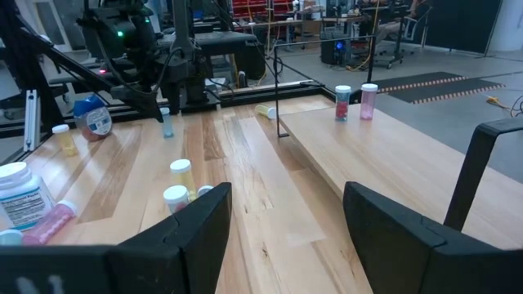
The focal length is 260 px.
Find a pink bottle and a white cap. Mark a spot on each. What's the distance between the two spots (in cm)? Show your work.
Pink bottle: pixel (55, 220), depth ≈ 34.6 cm
White cap: pixel (181, 167), depth ≈ 34.9 cm
Gap in the image plane ≈ 18.2 cm
Depth gap = 34.9 − 34.6 = 0.3 cm
Distance = √(gap in the image plane² + depth gap²) = √(18.2² + 0.3²) = 18.2 cm
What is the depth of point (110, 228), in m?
0.340
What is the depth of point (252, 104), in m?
0.764
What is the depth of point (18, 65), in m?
0.584
